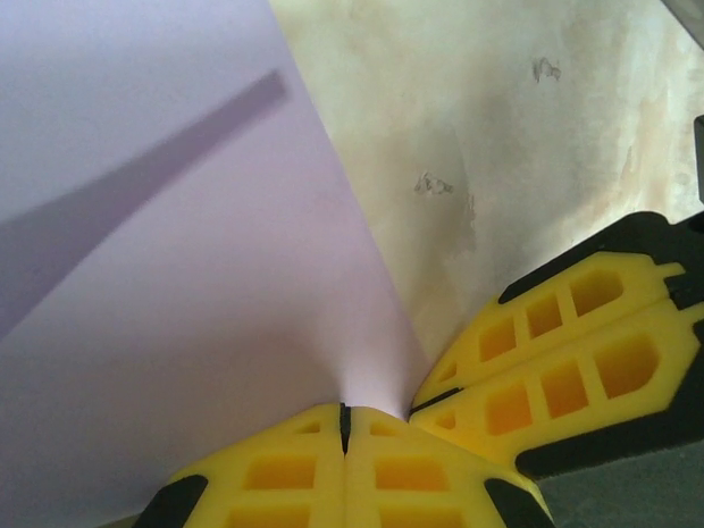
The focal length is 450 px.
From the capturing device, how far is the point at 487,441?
0.280 feet

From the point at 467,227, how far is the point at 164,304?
75 mm

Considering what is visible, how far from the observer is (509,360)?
0.096 metres

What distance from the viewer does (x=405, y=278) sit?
102 mm

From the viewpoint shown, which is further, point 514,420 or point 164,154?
point 514,420

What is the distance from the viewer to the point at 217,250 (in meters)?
0.071

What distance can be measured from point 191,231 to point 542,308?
3.02 inches

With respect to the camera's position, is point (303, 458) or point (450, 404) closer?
point (303, 458)

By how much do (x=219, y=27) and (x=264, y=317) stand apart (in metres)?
0.046

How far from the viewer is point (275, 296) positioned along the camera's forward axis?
8.0cm

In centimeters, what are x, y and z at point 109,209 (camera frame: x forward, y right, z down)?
(5.9, -3.3, -0.7)

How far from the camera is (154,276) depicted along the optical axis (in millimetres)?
65

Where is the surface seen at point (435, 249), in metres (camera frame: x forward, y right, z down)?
(0.106, 0.020, -0.003)

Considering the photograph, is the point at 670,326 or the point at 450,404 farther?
the point at 450,404

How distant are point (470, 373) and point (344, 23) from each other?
0.251 feet

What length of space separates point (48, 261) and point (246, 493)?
4.0 centimetres

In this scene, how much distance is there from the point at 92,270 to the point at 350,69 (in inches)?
2.15

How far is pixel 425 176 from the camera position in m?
0.099

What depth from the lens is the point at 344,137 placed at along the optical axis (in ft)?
0.272

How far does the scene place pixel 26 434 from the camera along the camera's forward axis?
0.058m

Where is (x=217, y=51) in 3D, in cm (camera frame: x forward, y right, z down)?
(6.5, -2.0, -3.1)
